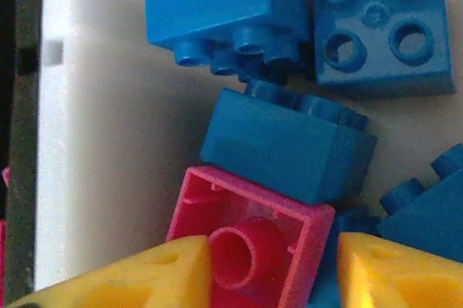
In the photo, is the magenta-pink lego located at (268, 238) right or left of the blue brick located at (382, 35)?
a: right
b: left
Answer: b: left
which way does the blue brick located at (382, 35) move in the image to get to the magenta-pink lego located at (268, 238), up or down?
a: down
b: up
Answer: a: down
